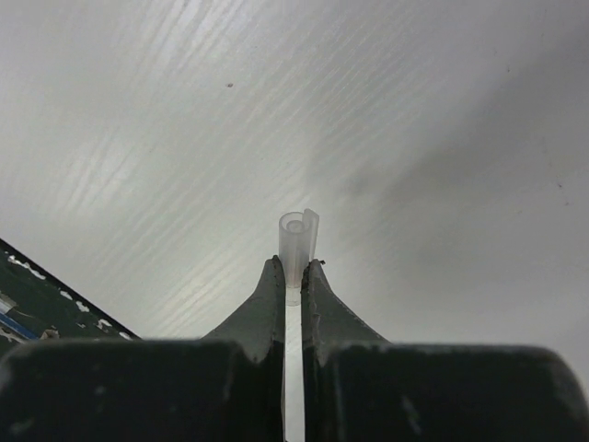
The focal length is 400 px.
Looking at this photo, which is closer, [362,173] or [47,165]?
[362,173]

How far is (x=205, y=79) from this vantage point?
6.39 inches

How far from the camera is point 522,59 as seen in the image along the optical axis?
13.5cm

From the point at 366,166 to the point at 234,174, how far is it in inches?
2.36

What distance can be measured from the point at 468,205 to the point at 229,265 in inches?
4.74

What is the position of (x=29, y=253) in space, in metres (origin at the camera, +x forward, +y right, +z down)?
(0.239, -0.159, 0.020)

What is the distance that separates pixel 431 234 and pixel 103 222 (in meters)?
0.17

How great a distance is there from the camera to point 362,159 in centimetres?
16.6

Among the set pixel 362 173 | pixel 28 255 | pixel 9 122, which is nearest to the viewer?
pixel 362 173

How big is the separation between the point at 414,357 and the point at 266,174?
0.15m

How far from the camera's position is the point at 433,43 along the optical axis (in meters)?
0.14

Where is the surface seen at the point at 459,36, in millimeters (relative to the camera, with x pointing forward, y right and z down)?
(136, 57, -64)

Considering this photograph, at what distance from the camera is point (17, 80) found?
0.18 m

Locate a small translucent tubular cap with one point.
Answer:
(295,241)

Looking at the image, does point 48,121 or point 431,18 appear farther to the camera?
point 48,121

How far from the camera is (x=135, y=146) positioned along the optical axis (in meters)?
0.19

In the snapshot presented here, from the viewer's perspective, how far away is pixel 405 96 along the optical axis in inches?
5.89

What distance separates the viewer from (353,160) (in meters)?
0.17
